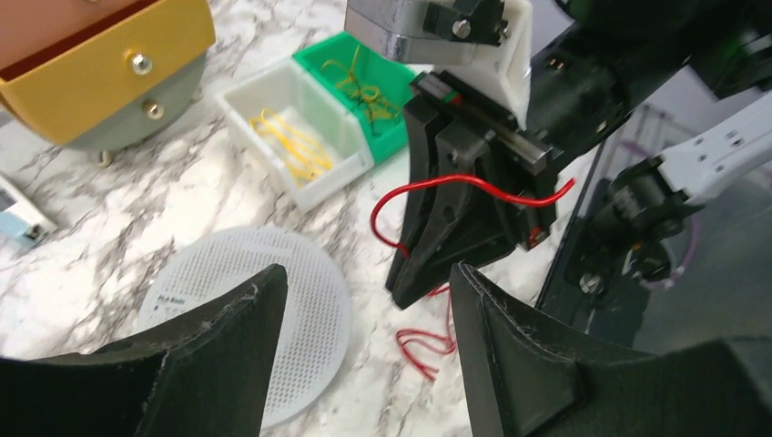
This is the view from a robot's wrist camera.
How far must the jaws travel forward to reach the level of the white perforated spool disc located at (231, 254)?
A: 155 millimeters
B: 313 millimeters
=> A
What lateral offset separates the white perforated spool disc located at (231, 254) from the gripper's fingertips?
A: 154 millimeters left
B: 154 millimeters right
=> A
